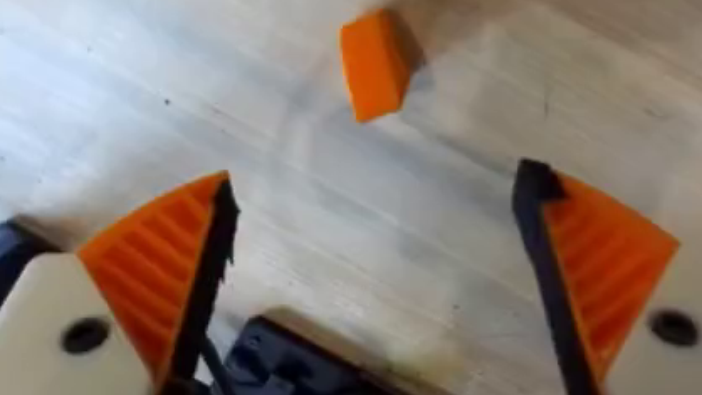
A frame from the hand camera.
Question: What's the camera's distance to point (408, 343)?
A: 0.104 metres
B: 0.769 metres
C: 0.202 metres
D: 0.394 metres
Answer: D: 0.394 metres

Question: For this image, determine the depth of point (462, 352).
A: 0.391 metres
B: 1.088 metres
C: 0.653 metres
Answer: A: 0.391 metres

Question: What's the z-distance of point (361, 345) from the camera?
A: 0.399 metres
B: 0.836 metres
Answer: A: 0.399 metres

